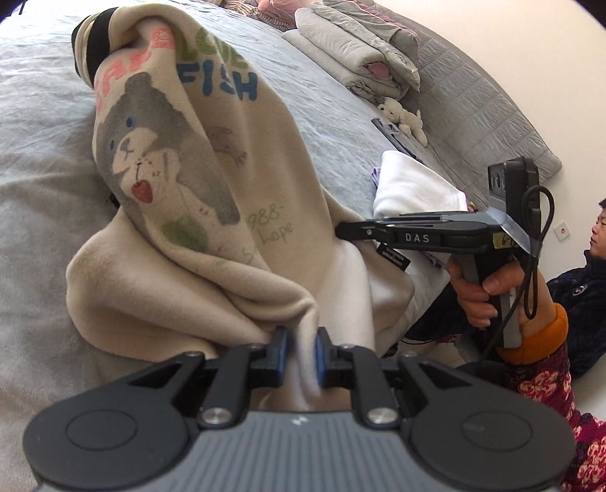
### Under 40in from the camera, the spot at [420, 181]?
Yes.

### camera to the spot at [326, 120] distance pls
Roughly 537mm.

